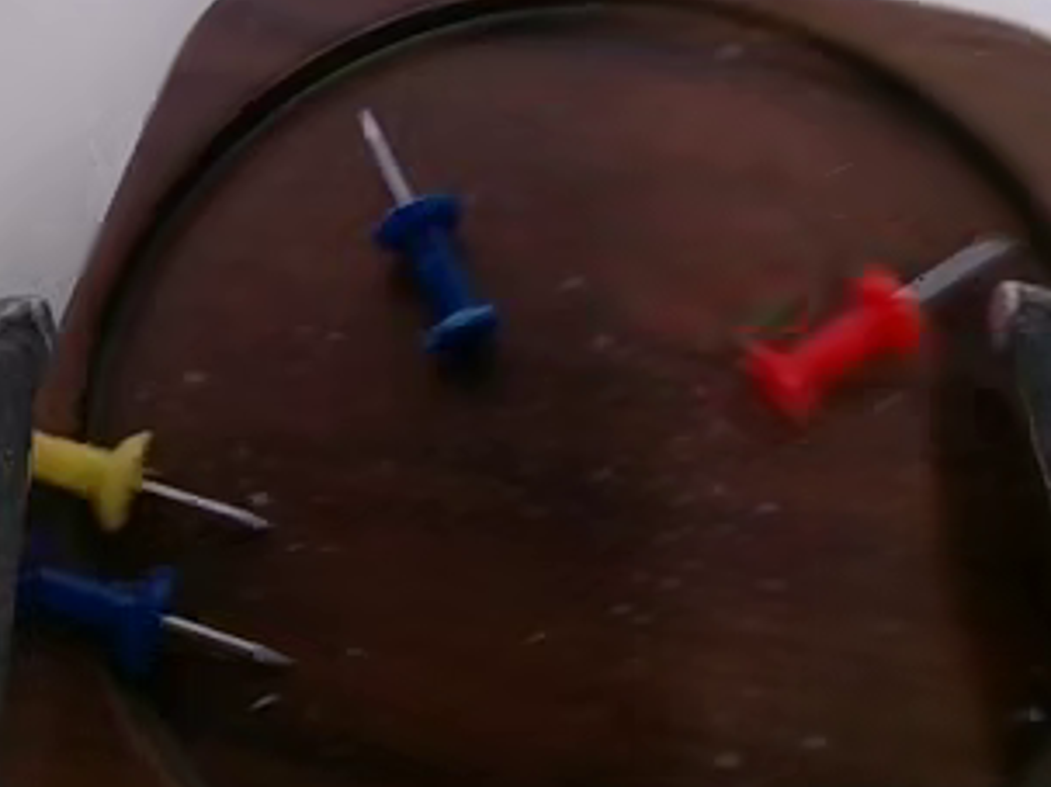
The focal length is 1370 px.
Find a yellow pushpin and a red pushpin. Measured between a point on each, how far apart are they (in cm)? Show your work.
Yellow pushpin: at (105, 476), depth ≈ 12.2 cm
Red pushpin: at (886, 327), depth ≈ 12.2 cm
Difference in the image plane ≈ 7.1 cm
Depth difference = 12.2 − 12.2 = 0.0 cm
Total distance = √(difference in the image plane² + depth difference²) = √(7.1² + 0.0²) = 7.1 cm
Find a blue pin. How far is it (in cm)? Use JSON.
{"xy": [421, 223], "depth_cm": 13.2}
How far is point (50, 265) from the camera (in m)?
0.145
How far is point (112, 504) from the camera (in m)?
0.122
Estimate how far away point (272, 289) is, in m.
0.133
